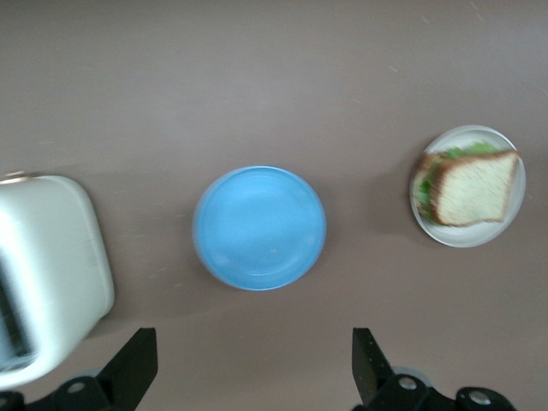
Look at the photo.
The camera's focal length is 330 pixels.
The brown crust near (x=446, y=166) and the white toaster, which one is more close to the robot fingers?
The white toaster.
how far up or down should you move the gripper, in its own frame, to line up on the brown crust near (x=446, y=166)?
Up 9.5 cm.
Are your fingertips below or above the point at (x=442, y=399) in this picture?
Above.
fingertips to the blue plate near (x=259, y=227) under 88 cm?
Yep.
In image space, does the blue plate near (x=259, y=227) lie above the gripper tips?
Yep.
